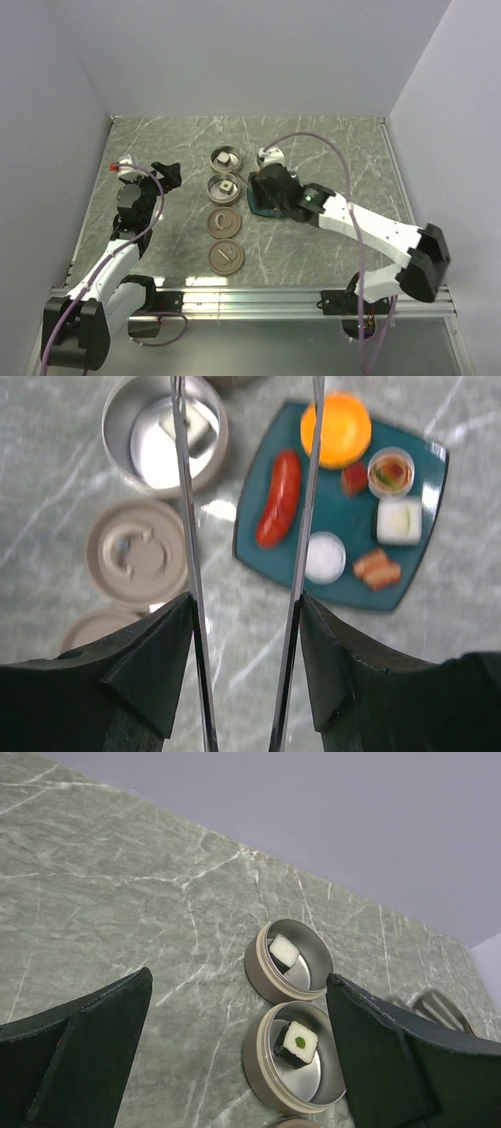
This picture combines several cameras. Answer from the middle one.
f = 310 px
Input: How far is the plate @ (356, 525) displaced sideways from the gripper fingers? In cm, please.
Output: 10.4 cm to the right.
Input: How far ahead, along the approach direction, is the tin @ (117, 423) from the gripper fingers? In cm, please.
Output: Roughly 20.8 cm.
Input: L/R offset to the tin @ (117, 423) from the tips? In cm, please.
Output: 13.0 cm to the left.
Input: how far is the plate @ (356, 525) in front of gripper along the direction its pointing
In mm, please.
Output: Roughly 144 mm.
